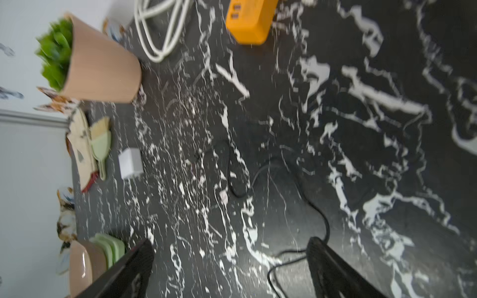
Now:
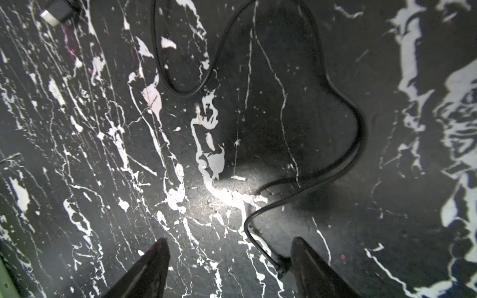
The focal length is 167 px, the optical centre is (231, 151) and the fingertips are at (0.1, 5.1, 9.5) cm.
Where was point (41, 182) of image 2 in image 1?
[162, 232]
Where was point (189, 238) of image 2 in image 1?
[237, 283]
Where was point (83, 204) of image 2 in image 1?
[180, 249]
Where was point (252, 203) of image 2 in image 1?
[273, 263]
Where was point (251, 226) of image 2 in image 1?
[273, 277]
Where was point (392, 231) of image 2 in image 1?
out of view
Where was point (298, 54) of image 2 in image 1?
[289, 186]
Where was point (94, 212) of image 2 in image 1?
[185, 256]
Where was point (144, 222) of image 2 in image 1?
[212, 267]
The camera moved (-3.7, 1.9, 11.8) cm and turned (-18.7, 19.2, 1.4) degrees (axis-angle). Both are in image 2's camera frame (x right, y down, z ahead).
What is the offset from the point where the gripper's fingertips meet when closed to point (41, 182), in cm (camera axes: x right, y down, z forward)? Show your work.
Match in image 1: (162, 232)
Lens distortion: small
With the camera's turn undone = (162, 232) rotated by (18.7, -19.2, -1.4) degrees = (97, 184)
Disparity in x = 97 - 41 = 56 px
Pixels from centre = 97 - 231 = -134 px
Depth = (focal length × move right - pixels from centre × move ahead) / disparity = (167 × (-3.7) - (-134) × 11.8) / 56 = (-617.9 - (-1581.2)) / 56 = 963.3 / 56 = 17.2 cm
Right of the camera ≈ -19.7 cm
Down from the camera ≈ 3.0 cm
Offset = (right, down, depth) - fingertips = (-19.7, 3.0, 17.2) - (0.1, 5.1, 9.5) = (-19.8, -2.1, 7.7) cm
Is that point where the fingertips would close? no
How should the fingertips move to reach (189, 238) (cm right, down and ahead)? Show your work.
Match in image 1: (237, 283)
Lens distortion: small, but non-square pixels can throw off triangulation
Estimated depth ≈ 14.4 cm
Right of the camera ≈ -3.6 cm
Down from the camera ≈ 7.1 cm
Offset = (right, down, depth) - fingertips = (-3.6, 7.1, 14.4) - (0.1, 5.1, 9.5) = (-3.7, 2.0, 4.9) cm
Is that point where the fingertips would close? no
